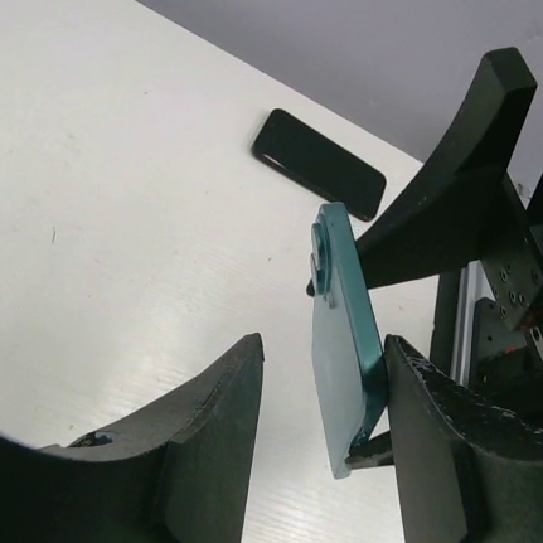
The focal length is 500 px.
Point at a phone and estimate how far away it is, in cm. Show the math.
Position in the image: (287, 145)
Edges: (260, 128), (380, 201)
Span in pixels = √((380 − 260)² + (201 − 128)²) = 140 px
Physical span ≈ 14.6 cm
Depth = focal length × physical span / span in pixels = 500 × 14.6 / 140 = 52.1 cm
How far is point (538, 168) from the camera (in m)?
0.661
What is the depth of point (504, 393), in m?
0.152
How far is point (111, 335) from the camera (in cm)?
36.5
